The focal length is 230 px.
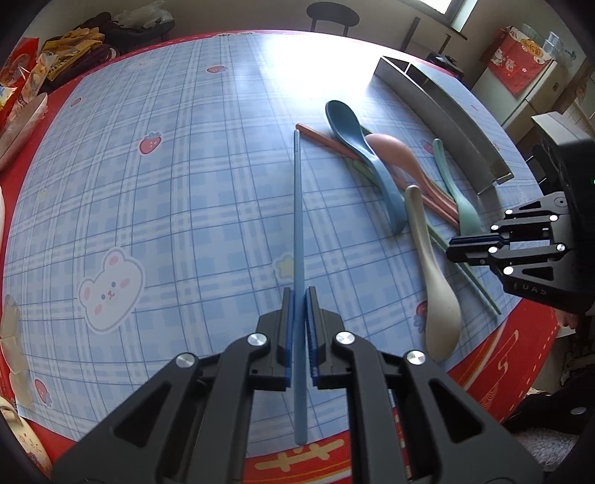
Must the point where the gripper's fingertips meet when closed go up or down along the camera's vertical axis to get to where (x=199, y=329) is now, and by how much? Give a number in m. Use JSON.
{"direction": "down", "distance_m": 0.022}

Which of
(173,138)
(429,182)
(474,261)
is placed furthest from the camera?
(429,182)

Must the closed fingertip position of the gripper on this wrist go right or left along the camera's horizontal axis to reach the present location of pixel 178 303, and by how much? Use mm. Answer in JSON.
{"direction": "left", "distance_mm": 77}

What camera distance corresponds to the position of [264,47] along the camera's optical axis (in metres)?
0.293

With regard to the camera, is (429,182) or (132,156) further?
(429,182)

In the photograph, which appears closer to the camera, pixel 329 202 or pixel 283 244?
pixel 283 244

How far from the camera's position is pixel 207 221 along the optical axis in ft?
0.513

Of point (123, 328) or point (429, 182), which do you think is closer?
point (123, 328)

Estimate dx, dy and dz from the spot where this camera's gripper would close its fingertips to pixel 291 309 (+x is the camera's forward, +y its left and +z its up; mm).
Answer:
(-27, 3, 2)

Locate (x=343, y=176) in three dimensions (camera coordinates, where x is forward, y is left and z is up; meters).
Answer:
(0.194, -0.041, 0.055)

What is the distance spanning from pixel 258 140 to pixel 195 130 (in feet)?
0.215

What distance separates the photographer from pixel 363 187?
0.193 meters

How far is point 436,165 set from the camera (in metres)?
0.233

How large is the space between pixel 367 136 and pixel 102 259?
268 mm

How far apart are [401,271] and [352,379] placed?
122 mm

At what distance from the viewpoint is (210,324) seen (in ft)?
0.428

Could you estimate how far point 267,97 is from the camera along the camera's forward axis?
225 millimetres

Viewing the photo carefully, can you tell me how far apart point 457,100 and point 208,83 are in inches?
21.26

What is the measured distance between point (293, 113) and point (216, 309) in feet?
0.666

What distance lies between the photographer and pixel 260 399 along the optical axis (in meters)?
0.117

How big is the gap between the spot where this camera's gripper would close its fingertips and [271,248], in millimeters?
43

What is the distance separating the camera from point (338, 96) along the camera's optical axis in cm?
25.0

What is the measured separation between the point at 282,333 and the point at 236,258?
3.08 inches

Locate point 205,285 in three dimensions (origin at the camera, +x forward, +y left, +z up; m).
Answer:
(0.139, 0.060, -0.030)

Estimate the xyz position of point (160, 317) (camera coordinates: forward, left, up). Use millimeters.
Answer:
(125, 90, -51)

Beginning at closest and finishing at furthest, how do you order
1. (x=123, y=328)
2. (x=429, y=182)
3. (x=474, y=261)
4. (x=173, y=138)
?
(x=123, y=328), (x=474, y=261), (x=173, y=138), (x=429, y=182)

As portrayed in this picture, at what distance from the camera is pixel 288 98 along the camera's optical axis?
0.753 ft
